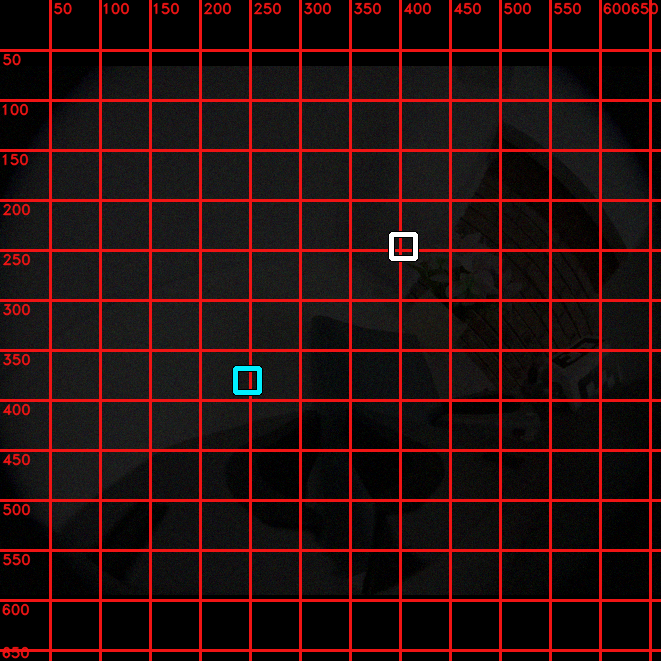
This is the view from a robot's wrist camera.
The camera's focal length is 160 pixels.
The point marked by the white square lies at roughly 0.411 metres from the camera.
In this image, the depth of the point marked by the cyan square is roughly 0.116 metres.
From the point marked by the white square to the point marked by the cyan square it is 0.503 metres.
